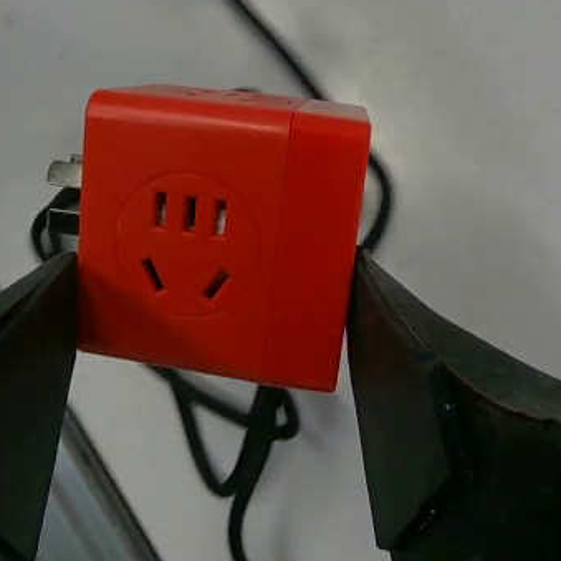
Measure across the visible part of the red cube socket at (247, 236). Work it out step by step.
Real span: about 5.8 cm
Edge pixels: (81, 215), (355, 251)
Span in pixels = sqrt((355 - 81)^2 + (251 - 215)^2) = 276 px
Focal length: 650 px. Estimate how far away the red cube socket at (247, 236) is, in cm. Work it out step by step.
Distance = focal length * real span / span in pixels = 650 * 5.8 / 276 = 13.7 cm
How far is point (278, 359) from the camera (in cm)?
13.7
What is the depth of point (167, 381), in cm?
32.8
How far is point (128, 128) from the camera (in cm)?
13.4
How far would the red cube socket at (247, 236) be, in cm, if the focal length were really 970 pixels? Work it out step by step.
Distance = focal length * real span / span in pixels = 970 * 5.8 / 276 = 20.4 cm
